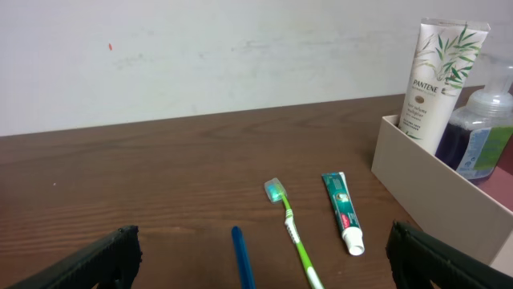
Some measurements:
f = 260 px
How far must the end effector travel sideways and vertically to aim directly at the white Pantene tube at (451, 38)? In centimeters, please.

right by 19.4 cm, up by 5.4 cm

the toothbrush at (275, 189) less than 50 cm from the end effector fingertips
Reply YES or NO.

YES

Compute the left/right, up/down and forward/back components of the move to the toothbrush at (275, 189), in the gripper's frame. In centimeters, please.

right by 2.3 cm, down by 14.3 cm, forward by 22.8 cm

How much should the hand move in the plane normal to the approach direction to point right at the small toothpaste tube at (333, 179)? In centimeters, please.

right by 10.6 cm, down by 13.3 cm

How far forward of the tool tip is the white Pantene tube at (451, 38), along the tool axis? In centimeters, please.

20.9 cm

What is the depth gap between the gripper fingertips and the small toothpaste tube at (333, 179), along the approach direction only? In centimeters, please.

23.8 cm

